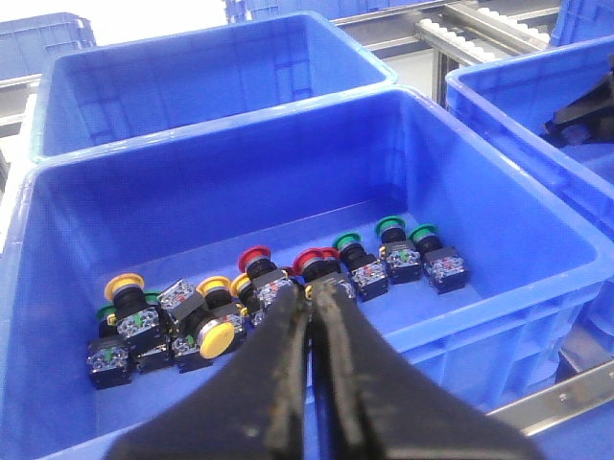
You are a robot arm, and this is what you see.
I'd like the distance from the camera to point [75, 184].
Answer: 483 mm
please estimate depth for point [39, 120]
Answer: 546 mm
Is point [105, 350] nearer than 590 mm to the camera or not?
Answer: yes
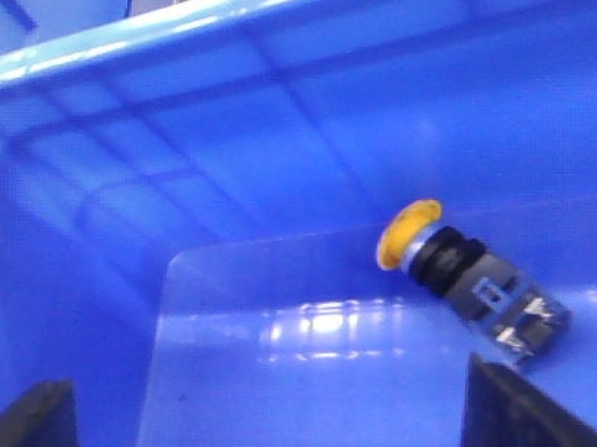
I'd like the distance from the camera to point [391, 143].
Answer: 296 mm
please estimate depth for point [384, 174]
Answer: 318 mm
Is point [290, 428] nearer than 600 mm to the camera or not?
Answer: yes
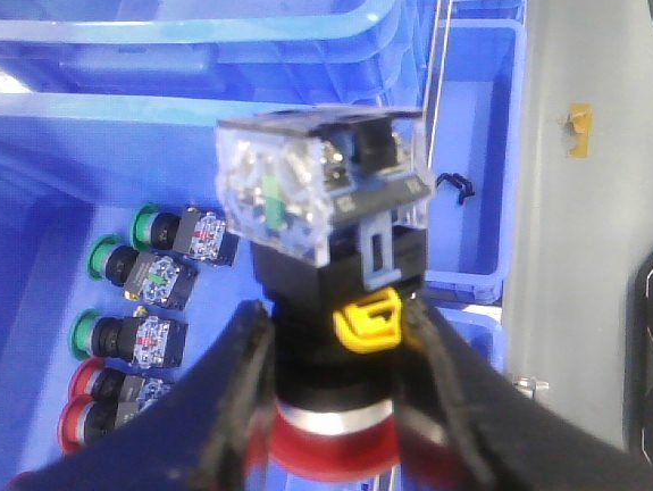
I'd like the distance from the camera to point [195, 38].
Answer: 303 mm
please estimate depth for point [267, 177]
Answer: 105 mm
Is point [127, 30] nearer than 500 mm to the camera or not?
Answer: yes
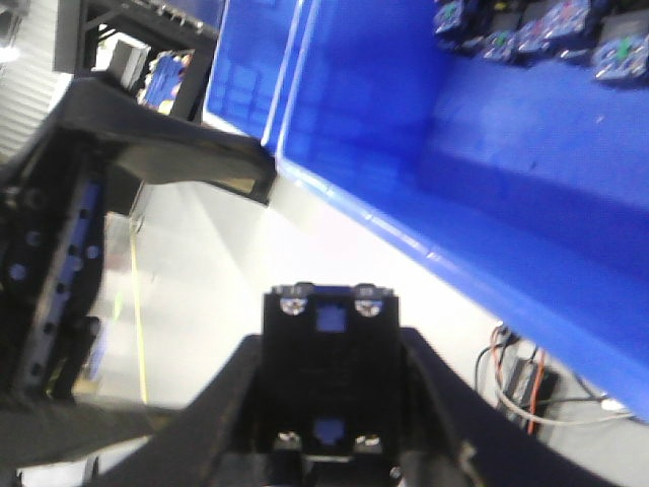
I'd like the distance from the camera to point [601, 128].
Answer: 364 mm
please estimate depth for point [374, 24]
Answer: 487 mm
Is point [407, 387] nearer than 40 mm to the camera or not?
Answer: no
